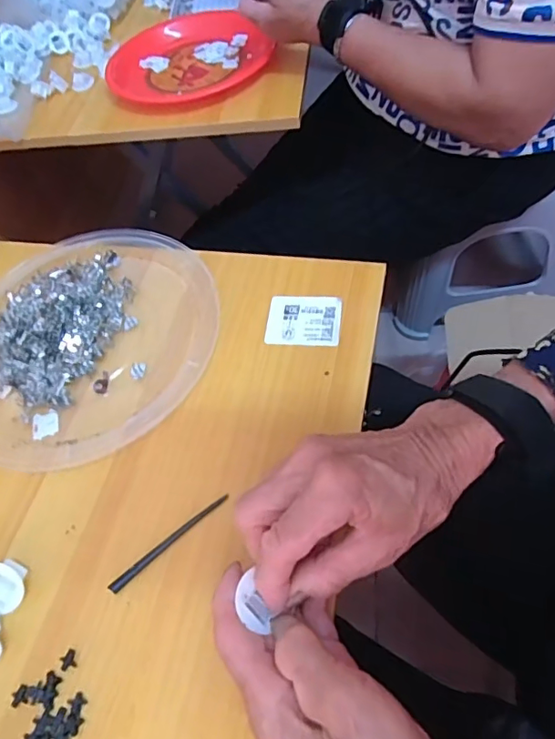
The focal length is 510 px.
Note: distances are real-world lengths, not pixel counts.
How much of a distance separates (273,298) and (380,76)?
0.286 metres

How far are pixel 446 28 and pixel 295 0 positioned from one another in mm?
159

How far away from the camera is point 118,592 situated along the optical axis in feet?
1.058

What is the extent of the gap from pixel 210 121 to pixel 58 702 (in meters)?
0.553

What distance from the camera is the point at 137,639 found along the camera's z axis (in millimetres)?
310

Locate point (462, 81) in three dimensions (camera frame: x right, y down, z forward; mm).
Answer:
(175, -274, 472)

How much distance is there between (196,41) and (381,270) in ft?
1.544

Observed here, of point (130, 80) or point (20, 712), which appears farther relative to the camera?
point (130, 80)

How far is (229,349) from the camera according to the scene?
402 millimetres

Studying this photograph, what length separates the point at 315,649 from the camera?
24.9 centimetres

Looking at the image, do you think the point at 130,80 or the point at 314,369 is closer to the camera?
the point at 314,369

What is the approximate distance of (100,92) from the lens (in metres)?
0.644

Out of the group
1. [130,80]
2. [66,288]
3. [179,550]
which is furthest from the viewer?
[130,80]

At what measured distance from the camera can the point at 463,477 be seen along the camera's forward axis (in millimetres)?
282

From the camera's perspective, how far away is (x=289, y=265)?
0.449m

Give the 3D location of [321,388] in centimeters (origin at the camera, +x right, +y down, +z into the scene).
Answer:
(3.2, 1.2, 38.1)

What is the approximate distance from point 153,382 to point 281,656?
0.213m

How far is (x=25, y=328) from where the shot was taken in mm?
411

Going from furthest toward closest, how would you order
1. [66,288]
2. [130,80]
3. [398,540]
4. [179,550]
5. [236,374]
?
[130,80] → [66,288] → [236,374] → [179,550] → [398,540]

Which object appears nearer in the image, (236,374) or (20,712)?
(20,712)

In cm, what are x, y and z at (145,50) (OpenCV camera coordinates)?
(-17.7, -42.9, 65.3)

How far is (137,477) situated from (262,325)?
151 millimetres

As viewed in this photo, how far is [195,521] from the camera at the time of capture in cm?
34.4
